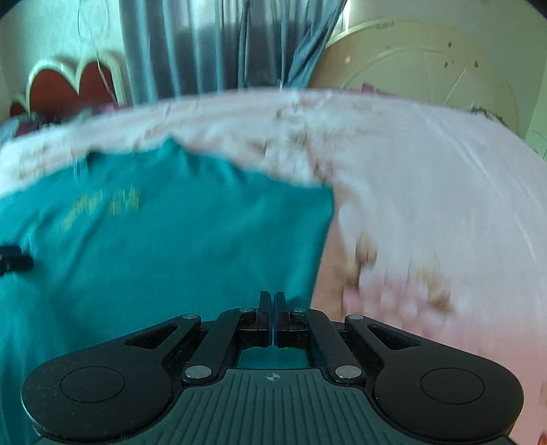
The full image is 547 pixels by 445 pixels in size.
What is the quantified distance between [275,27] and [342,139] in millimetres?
1266

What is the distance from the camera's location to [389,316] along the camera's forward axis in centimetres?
15.8

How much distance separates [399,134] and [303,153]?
0.179 m

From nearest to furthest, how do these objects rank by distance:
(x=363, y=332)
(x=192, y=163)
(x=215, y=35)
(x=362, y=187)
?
(x=363, y=332), (x=362, y=187), (x=192, y=163), (x=215, y=35)

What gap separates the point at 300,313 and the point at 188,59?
1.603 metres

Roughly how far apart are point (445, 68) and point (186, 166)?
176.6 cm

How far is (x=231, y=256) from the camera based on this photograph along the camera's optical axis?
19.3 centimetres

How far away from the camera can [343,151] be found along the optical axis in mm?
306

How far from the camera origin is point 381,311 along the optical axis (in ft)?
0.530

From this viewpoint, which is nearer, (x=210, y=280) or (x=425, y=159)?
(x=210, y=280)

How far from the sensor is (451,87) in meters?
1.171

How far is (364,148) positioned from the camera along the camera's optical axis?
31.4 centimetres

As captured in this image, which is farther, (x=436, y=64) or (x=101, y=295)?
(x=436, y=64)

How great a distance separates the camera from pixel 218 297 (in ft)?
0.556

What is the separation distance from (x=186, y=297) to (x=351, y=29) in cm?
157.6

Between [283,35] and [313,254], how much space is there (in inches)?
57.08

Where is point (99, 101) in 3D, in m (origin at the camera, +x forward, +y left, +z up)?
(1.288, 1.217, 0.947)

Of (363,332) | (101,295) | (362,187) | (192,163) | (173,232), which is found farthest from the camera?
(192,163)

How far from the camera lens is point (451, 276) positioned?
175 mm

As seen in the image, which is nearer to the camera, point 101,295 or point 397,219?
point 101,295

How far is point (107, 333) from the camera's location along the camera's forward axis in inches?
5.74

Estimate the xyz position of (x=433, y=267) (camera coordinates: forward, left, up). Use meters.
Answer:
(0.183, -0.134, -0.025)

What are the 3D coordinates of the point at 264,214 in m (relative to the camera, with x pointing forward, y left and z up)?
(0.223, 0.008, 0.020)
